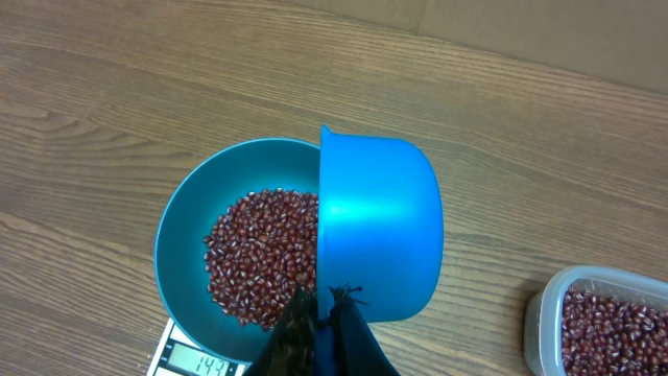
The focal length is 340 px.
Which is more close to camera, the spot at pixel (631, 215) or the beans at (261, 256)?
The beans at (261, 256).
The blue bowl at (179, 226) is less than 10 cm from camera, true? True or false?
False.
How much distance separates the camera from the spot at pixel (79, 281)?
33.0 cm.
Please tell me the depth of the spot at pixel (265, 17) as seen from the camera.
46.1 cm.
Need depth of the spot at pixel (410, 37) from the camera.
45.4 cm.
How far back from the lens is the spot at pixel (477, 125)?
40.7 cm.
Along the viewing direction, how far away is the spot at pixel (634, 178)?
38.6 cm.
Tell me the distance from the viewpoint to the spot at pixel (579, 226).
36.4 cm.
